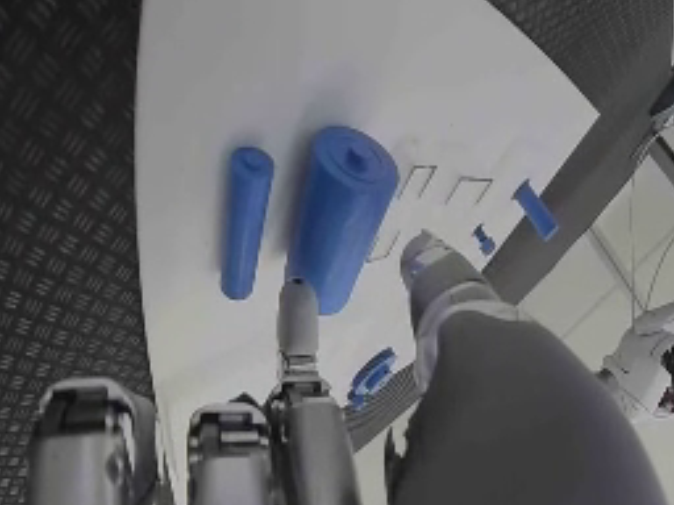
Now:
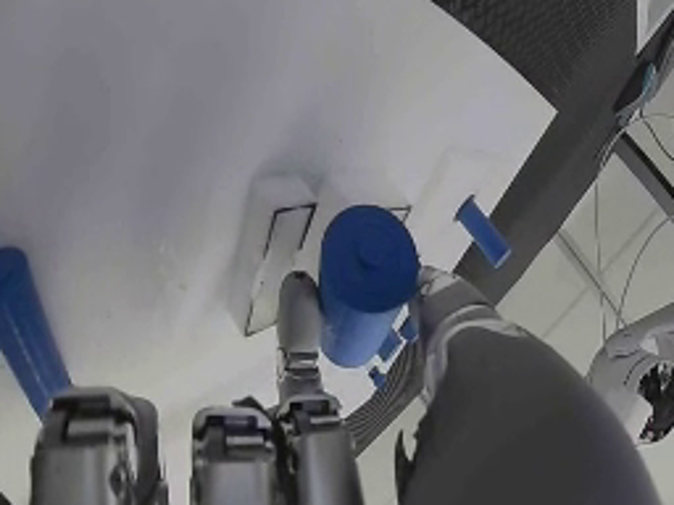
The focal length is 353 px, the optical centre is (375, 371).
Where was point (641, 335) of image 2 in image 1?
[664, 317]
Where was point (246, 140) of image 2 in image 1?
[398, 111]
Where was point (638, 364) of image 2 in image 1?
[661, 341]
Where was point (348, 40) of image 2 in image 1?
[469, 53]
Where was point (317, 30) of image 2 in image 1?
[453, 44]
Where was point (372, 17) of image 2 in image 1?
[485, 38]
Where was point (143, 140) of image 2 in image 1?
[344, 96]
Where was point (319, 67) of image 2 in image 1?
[449, 68]
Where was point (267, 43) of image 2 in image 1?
[425, 48]
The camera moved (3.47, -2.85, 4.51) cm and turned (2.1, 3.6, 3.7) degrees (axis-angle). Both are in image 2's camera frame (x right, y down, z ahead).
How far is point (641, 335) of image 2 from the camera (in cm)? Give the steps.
Match in image 1: (664, 317)
Lens distortion: too large to triangulate
Depth ≈ 31.2 cm
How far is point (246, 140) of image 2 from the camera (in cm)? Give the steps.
Match in image 1: (398, 111)
Lens distortion: too large to triangulate
Depth ≈ 9.4 cm
